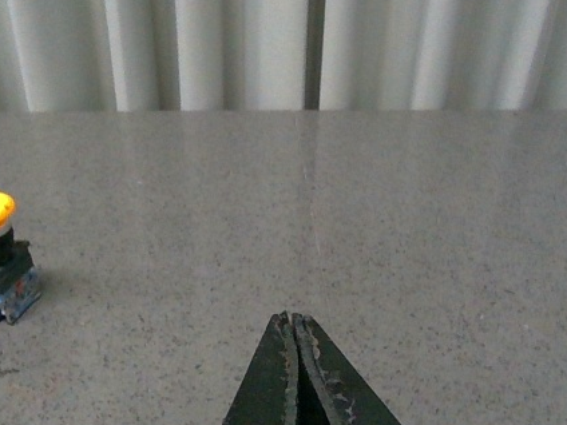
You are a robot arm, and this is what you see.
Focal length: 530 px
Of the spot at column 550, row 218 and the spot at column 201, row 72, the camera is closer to the spot at column 550, row 218.
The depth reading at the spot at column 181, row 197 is 480mm.
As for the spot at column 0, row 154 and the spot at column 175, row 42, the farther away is the spot at column 175, row 42.
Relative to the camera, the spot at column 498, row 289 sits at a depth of 387mm.
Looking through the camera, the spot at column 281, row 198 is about 486mm away.
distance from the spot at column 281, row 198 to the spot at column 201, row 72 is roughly 271mm
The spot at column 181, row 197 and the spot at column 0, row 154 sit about 226mm from each other.
